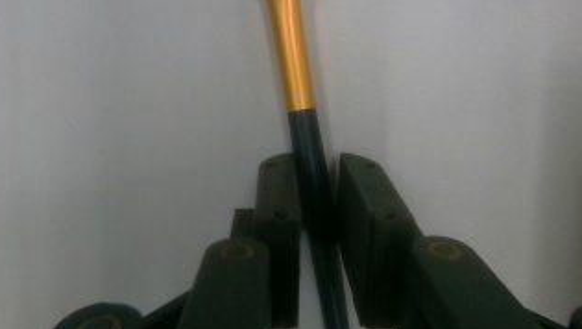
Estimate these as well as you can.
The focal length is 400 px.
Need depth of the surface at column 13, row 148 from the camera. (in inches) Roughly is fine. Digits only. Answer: 4
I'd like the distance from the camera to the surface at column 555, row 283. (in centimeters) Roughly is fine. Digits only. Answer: 11
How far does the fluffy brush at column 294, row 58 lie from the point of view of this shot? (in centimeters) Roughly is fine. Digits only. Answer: 10
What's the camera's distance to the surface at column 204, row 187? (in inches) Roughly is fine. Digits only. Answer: 4
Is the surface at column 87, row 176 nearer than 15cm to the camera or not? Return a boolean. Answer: True
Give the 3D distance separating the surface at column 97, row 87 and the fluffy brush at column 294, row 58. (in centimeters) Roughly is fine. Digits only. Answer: 5
